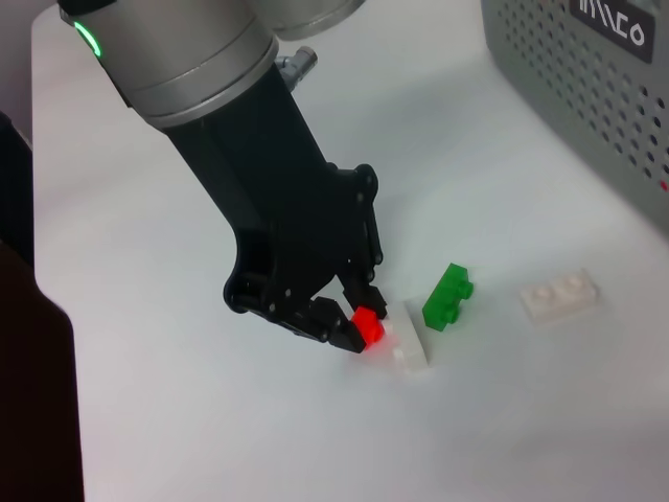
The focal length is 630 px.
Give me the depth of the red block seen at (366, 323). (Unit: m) Looks like 0.315 m.
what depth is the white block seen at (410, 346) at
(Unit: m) About 0.309 m.
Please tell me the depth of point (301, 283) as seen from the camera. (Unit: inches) Approximately 9.9 in.
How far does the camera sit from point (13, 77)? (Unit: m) About 0.762 m from the camera.
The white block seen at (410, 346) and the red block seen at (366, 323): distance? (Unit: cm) I'd say 2.4 cm.
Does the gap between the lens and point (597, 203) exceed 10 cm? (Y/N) Y.
